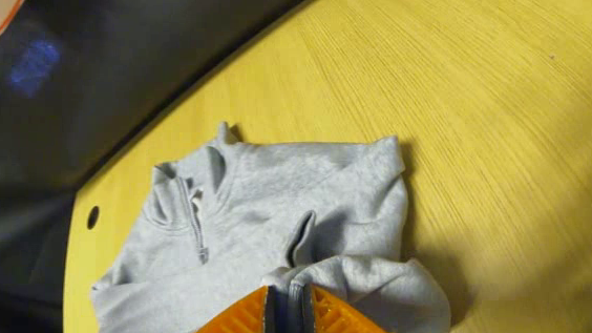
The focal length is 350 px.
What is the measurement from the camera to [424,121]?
29.3cm

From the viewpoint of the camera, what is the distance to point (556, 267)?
0.574 ft

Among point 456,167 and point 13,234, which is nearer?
point 456,167

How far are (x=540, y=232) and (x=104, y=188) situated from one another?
0.722 meters

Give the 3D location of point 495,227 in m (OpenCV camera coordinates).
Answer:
(0.149, 0.053, 0.217)

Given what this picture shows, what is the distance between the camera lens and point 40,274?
0.655 metres

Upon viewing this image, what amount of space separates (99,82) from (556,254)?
62.9 cm

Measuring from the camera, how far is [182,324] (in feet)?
1.022

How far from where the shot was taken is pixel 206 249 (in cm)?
35.1

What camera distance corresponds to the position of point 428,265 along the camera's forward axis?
0.236 m

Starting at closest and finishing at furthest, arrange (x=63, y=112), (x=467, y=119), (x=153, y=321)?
1. (x=467, y=119)
2. (x=153, y=321)
3. (x=63, y=112)

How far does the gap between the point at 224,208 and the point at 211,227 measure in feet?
0.093

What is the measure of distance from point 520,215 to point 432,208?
7.3 centimetres

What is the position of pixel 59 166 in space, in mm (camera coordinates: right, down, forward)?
(-491, 7, 579)

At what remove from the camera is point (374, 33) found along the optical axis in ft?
1.253

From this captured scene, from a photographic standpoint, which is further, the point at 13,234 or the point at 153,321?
the point at 13,234

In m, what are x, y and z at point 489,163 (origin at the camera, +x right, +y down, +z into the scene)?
(0.156, -0.001, 0.241)

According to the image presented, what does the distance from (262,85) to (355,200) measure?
27.7 centimetres

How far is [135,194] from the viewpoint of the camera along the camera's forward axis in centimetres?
54.0

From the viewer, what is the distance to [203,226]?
0.367 metres

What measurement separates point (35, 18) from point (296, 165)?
16.64 inches

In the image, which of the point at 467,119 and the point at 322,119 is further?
the point at 322,119

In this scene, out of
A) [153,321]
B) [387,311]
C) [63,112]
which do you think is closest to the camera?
[387,311]
